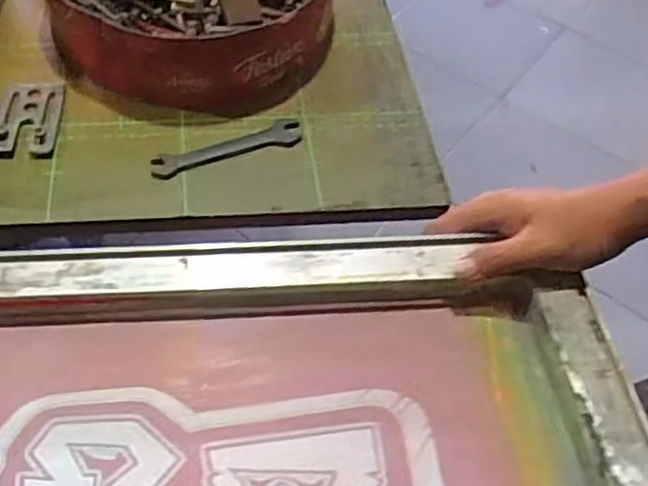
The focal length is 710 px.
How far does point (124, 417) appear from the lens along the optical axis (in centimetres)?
42.3

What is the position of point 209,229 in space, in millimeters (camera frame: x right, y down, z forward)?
(-86, -11, 524)

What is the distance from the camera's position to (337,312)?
48.4 cm

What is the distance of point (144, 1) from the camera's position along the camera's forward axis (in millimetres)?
603

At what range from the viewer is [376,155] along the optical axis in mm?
568

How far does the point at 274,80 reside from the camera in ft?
1.93

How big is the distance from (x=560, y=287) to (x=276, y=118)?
24.6 centimetres

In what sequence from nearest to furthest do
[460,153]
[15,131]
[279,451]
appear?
[279,451], [15,131], [460,153]

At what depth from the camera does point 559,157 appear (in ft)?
6.47

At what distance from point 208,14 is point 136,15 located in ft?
0.21

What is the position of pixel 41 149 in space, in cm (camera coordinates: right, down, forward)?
(-22.2, -7.3, 52.8)

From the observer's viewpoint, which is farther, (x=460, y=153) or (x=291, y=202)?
(x=460, y=153)

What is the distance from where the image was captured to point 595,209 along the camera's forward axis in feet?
1.56

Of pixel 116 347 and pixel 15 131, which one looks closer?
pixel 116 347

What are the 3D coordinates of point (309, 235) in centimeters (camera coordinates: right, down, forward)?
(-1.2, -0.6, 54.5)

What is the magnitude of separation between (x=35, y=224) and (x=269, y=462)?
0.24m

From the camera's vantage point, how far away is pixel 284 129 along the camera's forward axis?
57.2cm

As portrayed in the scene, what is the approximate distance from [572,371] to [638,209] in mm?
109

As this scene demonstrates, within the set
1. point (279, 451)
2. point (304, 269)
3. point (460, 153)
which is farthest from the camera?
point (460, 153)

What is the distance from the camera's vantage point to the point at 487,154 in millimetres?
1856

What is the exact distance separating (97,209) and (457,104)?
58.03 inches

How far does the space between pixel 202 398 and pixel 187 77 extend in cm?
25.3
